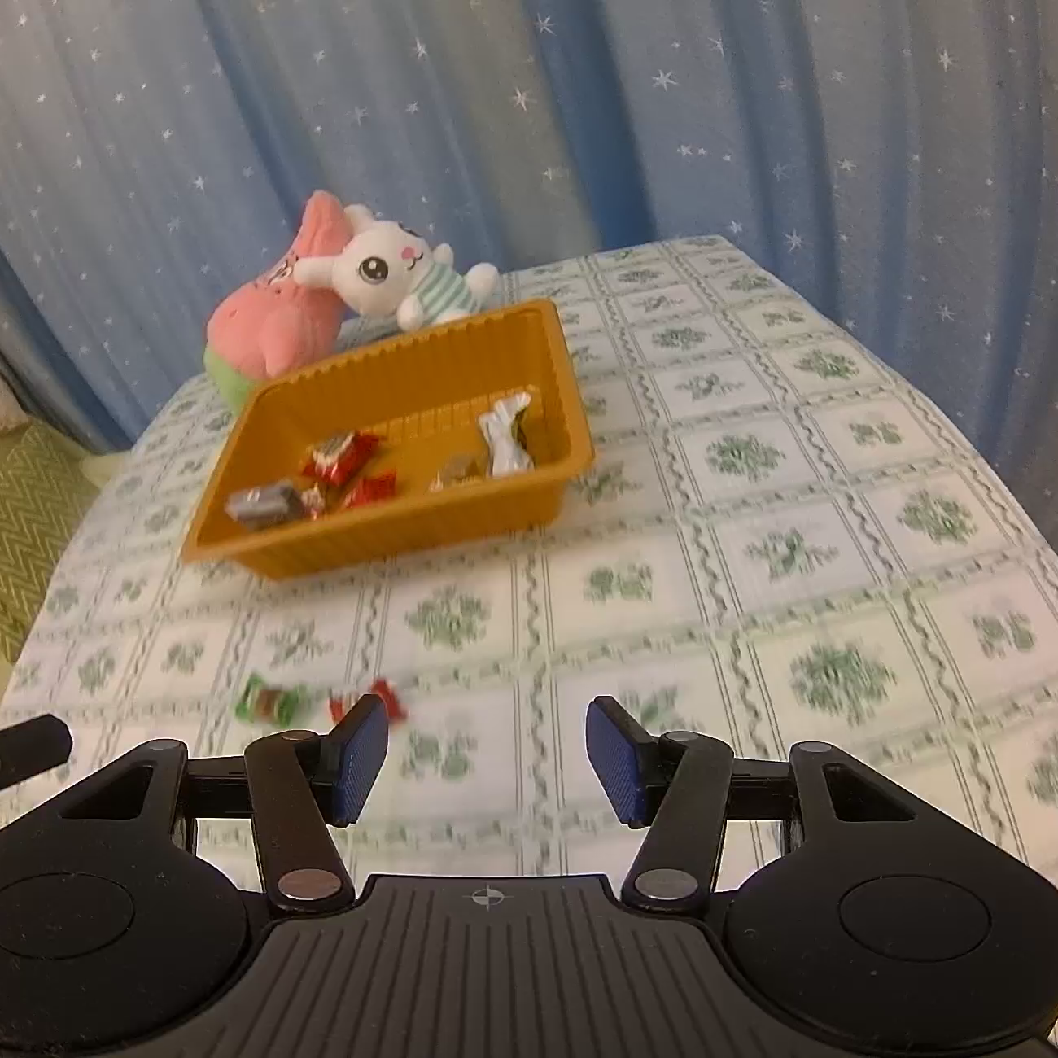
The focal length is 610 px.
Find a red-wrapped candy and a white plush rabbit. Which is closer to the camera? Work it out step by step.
Red-wrapped candy: at (332, 461), depth ≈ 45.5 cm
White plush rabbit: at (386, 269), depth ≈ 53.8 cm
Compare the depths: 45.5 < 53.8
Closer to the camera: red-wrapped candy
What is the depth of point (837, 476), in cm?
34.0
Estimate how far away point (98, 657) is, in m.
0.427
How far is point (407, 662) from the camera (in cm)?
34.1
